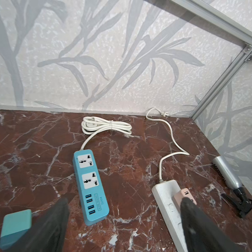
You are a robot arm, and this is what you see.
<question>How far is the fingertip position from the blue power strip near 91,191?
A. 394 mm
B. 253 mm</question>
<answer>B</answer>
